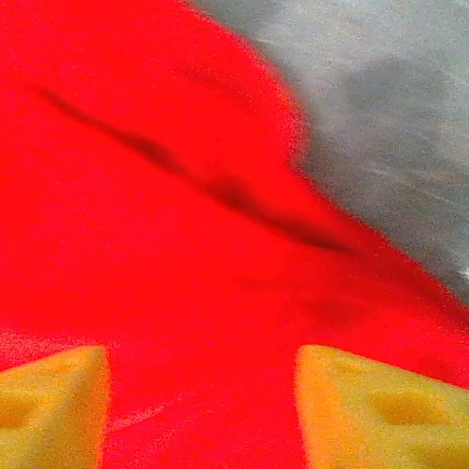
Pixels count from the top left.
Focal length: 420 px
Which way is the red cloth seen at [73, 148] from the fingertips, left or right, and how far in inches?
Left: 1.9 inches
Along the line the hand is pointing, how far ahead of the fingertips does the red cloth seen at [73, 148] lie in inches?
3.1 inches
